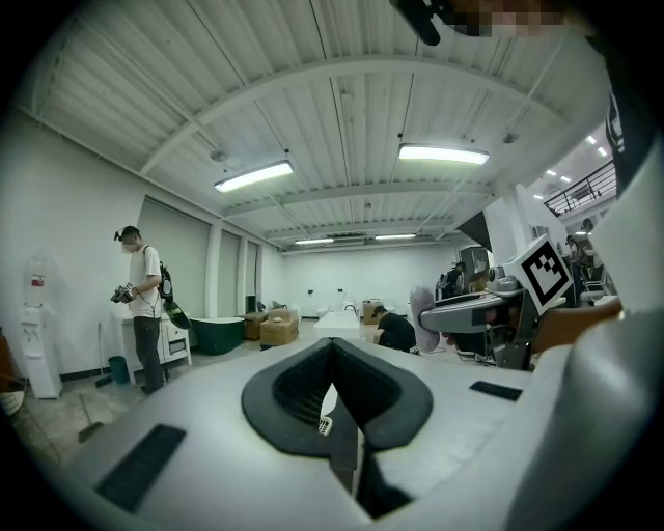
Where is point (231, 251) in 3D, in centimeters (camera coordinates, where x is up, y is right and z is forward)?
(28.7, -252.5, 367.1)

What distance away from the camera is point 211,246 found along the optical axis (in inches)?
115.58

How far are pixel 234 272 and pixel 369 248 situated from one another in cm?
418.3

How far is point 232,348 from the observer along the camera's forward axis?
2.525 m

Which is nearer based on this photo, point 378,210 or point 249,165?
point 249,165

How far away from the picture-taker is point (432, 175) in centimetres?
216.2

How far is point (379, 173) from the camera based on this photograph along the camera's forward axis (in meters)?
2.258

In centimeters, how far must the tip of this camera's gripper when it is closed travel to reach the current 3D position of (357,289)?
527.5

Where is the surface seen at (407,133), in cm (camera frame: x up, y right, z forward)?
(155.6, 93.2, 144.7)

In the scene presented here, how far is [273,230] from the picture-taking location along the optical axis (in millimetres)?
4650

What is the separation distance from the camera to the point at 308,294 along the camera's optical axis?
5.495 metres

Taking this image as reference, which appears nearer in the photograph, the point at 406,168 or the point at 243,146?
the point at 243,146

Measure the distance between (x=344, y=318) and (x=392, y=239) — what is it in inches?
129.36

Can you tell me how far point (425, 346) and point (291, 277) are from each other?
5715mm

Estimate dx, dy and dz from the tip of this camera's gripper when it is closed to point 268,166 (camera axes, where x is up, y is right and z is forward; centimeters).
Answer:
(118.8, -72.9, 149.7)

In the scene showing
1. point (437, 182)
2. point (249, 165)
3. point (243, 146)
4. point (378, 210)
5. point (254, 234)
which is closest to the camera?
point (243, 146)

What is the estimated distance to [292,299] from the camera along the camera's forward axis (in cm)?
557.8

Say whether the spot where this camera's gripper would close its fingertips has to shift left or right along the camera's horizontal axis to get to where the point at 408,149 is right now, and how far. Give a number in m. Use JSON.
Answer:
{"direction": "right", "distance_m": 0.839}

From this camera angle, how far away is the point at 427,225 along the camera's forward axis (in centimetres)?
386.1

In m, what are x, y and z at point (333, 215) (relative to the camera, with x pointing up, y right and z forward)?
(1.170, 0.099, 3.756)

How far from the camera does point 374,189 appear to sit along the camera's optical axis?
250.2 centimetres

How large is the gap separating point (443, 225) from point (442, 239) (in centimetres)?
119.1

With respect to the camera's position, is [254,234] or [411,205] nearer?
[411,205]

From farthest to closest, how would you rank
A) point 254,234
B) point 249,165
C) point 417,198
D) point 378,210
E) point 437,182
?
point 254,234 → point 378,210 → point 417,198 → point 437,182 → point 249,165

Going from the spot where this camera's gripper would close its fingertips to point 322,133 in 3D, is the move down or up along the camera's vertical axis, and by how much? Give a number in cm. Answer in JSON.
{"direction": "up", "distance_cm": 157.0}

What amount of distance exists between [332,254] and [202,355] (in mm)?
4548

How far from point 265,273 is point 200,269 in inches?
86.79
